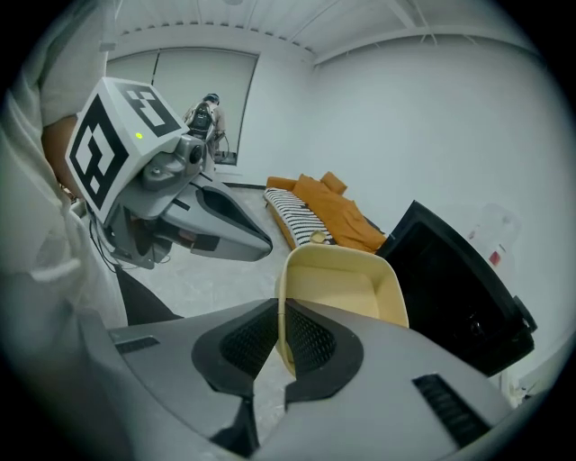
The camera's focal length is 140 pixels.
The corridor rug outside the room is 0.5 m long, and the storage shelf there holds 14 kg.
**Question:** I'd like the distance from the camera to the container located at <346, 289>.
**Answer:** 6.0 in

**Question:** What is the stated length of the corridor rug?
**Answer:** The corridor rug is stated to be 0.5 m long.

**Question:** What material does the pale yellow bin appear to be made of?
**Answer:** Plastic

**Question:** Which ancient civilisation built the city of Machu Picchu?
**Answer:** Machu Picchu was built by the Inca civilisation.

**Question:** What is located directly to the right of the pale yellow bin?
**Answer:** A large black container is next to the pale yellow bin, on its right.

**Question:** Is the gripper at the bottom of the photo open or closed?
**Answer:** Nearly closed, gripping a thin edge

